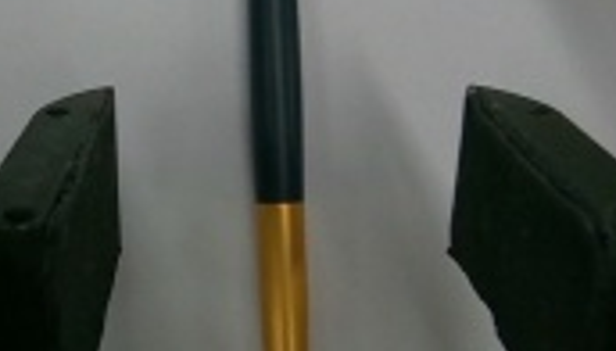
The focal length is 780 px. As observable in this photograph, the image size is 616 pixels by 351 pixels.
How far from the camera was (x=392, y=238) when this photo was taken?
5.01 inches

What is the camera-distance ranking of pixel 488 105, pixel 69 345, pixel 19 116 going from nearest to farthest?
pixel 69 345
pixel 488 105
pixel 19 116

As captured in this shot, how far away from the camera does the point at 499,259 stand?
0.091 meters

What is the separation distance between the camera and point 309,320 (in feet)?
0.410

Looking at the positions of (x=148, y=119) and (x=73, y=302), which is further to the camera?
(x=148, y=119)

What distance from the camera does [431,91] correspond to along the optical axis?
12.7cm

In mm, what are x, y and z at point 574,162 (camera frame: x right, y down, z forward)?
(27, -1, 82)

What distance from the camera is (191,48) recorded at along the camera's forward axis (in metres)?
0.119

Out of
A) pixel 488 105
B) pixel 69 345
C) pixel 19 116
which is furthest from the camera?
pixel 19 116

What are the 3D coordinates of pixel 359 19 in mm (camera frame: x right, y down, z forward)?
(8, -25, 124)

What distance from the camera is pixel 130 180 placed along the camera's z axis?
0.389 feet

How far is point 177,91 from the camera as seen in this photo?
11.9cm

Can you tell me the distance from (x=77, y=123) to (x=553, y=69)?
0.267 feet

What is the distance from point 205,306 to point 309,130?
1.25 inches

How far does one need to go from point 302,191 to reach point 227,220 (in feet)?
0.042

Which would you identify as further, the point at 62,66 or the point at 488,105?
the point at 62,66

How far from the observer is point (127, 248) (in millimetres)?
119

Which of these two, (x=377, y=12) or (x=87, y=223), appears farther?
(x=377, y=12)

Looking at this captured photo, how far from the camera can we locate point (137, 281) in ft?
0.393

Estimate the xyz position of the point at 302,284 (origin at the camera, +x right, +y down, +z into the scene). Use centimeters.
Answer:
(-0.1, 1.6, 12.0)

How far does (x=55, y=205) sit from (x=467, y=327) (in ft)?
0.264

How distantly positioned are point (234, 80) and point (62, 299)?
5.9 cm

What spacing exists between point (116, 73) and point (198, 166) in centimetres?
1.9
